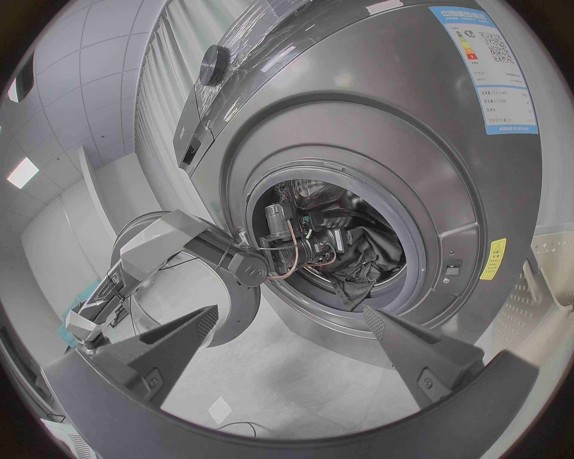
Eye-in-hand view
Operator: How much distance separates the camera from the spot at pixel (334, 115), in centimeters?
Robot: 12.0
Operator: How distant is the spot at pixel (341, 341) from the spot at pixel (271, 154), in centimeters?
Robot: 50.4
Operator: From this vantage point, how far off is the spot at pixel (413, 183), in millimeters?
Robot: 113
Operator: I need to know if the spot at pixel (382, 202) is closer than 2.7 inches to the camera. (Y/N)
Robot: N.
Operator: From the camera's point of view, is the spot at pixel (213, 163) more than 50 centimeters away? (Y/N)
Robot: N.
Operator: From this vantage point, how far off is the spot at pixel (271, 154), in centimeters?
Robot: 19.3
